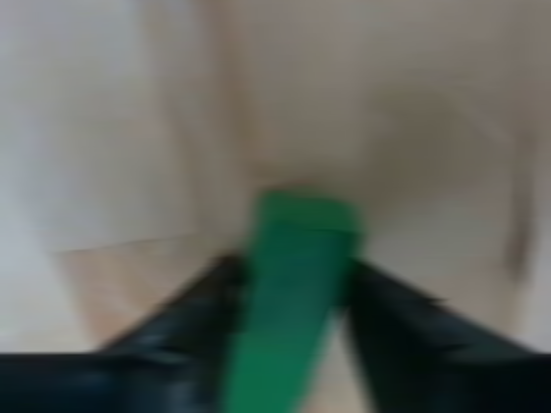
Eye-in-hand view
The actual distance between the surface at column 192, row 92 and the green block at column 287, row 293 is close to 4.9 centimetres.
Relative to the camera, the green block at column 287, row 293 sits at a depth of 9.2 centimetres.
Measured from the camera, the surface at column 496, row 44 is 7.8 centimetres away.
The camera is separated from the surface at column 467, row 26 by 7.6 centimetres.
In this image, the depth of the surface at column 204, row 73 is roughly 7.8 centimetres.
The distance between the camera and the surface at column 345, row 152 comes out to 8.8 centimetres.
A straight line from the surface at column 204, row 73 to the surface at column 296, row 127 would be 2.2 centimetres long.
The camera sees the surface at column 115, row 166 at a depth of 8.7 centimetres.
